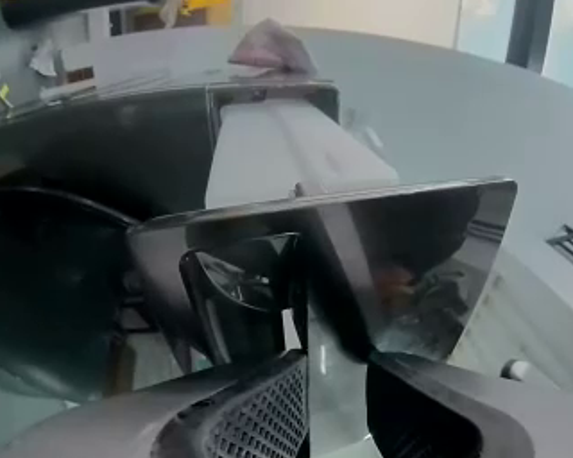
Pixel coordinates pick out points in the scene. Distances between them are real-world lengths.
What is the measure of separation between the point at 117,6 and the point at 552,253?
2724 millimetres

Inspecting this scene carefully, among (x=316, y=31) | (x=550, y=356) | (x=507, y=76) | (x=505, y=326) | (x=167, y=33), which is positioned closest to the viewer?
(x=167, y=33)

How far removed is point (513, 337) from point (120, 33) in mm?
2968

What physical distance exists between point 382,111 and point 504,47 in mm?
1190

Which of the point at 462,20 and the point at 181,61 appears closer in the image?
the point at 181,61

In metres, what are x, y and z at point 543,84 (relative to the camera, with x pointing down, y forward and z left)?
(-0.890, 1.077, -1.540)

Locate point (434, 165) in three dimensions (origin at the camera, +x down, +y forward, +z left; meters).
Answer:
(-0.344, 1.299, -0.790)

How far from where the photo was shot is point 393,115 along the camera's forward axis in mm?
1133

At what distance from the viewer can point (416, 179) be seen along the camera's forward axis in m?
1.335

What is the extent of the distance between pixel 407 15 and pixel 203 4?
110.1 centimetres

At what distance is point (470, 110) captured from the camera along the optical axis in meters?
1.143

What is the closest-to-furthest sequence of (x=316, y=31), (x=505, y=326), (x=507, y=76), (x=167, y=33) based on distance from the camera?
(x=167, y=33) → (x=316, y=31) → (x=507, y=76) → (x=505, y=326)

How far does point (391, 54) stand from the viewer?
3.182 feet

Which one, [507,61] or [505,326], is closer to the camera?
[507,61]

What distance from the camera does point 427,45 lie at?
95.1 centimetres

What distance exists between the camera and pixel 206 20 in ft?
3.238

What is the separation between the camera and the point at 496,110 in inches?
45.31

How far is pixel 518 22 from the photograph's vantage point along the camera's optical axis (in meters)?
1.102

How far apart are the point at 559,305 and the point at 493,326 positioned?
64.4 centimetres

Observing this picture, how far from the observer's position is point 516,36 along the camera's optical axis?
1.154 m

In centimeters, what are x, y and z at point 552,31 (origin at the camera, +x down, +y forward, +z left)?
(-149.9, 112.9, -192.7)

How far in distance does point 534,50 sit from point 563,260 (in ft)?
5.086

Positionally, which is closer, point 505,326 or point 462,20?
point 462,20
